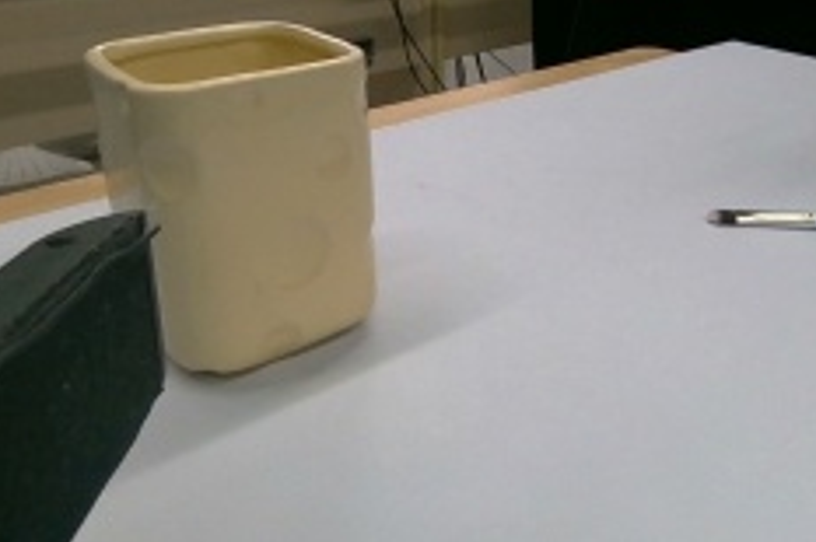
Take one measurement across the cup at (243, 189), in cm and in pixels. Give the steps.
Physical span ≈ 13.2 cm
Edges: (219, 25), (269, 357)
Span in pixels = √((269 - 219)² + (357 - 25)²) = 336 px
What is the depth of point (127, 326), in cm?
8.2
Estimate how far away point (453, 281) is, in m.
0.335
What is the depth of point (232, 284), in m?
0.256
